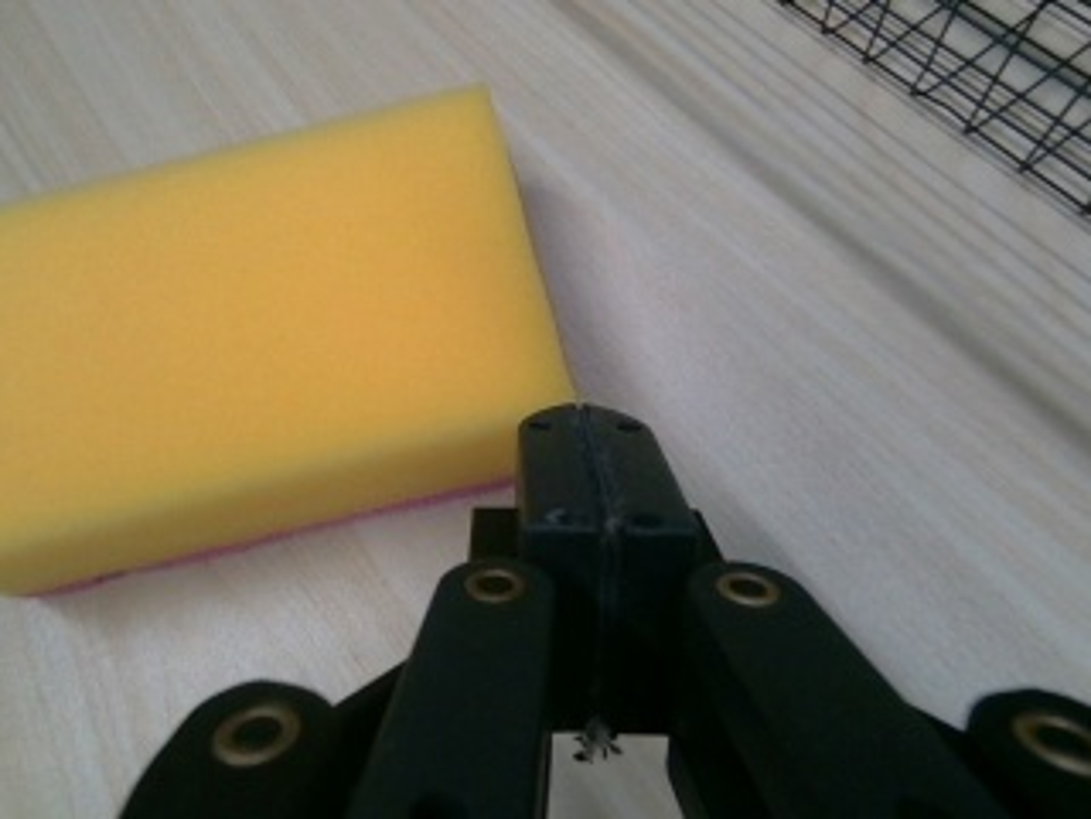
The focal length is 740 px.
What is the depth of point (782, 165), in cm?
15.5
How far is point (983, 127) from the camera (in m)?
0.15
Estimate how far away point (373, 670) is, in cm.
12.8
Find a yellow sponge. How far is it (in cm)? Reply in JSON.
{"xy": [240, 356], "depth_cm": 11.9}
